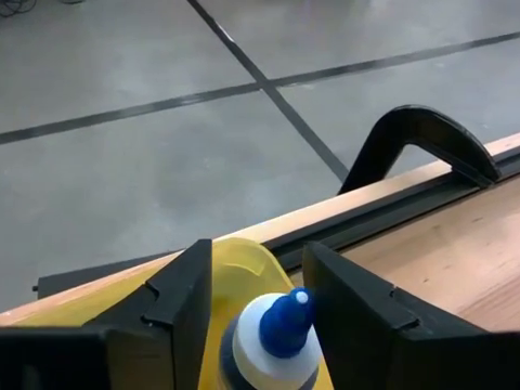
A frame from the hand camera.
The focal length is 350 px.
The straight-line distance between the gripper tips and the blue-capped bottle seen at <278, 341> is 3 cm.
